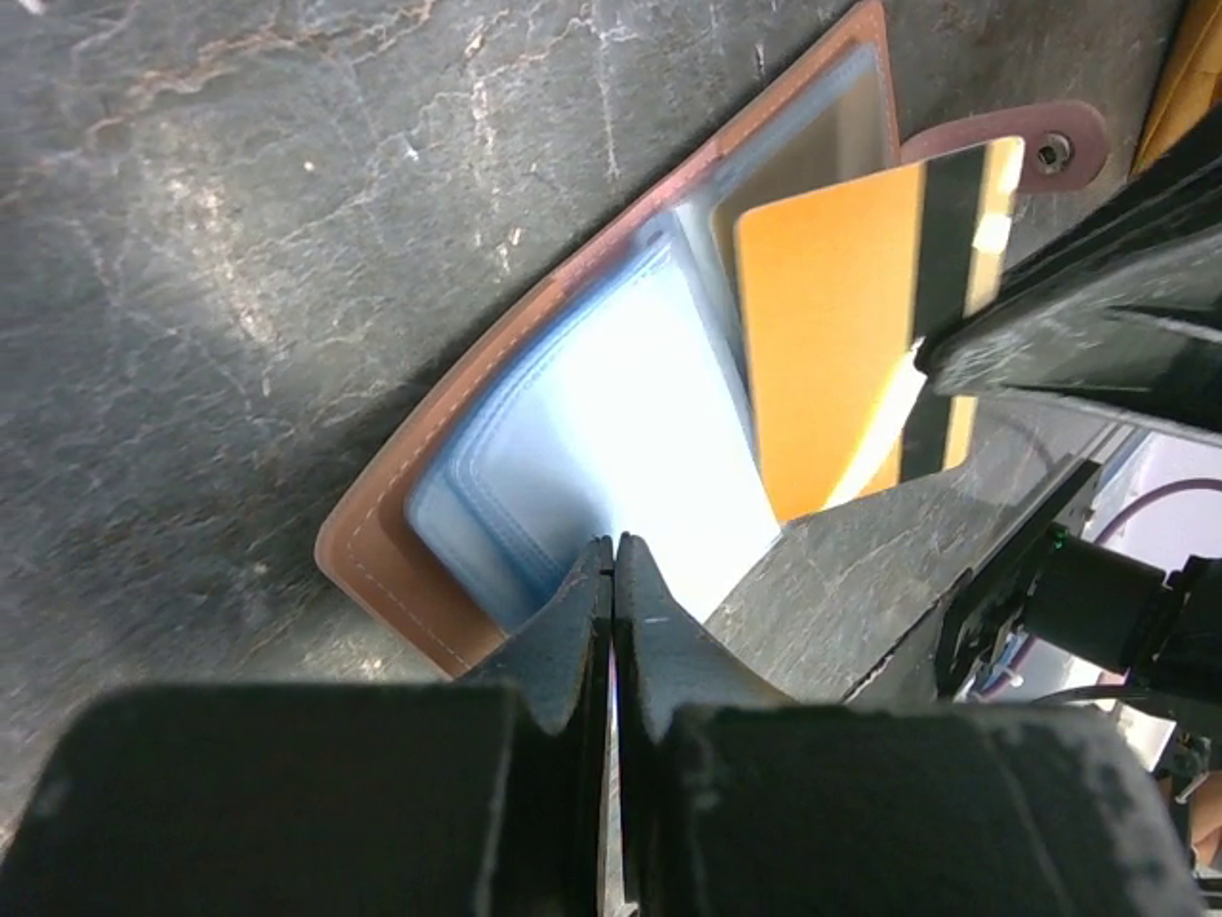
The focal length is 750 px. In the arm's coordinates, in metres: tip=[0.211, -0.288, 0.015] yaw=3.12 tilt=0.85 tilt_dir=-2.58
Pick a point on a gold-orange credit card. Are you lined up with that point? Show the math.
Gold-orange credit card: pixel (841, 325)
Going straight down, the gripper lands at: (577, 539)
Gap right in the image ≈ 0.051 m
Gap up in the image ≈ 0.041 m
Image right, in the arm's axes = (cos(yaw), sin(yaw)) = (cos(3.12), sin(3.12)) = (-1.000, 0.022)
Image up, in the arm's axes = (-sin(yaw), cos(yaw)) = (-0.022, -1.000)
Move = gap right × image right + gap up × image up = 0.051 × (-1.000, 0.022) + 0.041 × (-0.022, -1.000) = (-0.052, -0.040) m
New position = tip + move = (0.211, -0.288) + (-0.052, -0.040) = (0.159, -0.328) m
Distance to move = √((-0.052)² + (-0.040)²) = 0.066 m
Lined up (within 0.02 m)? 0.066 ≥ 0.02, so no
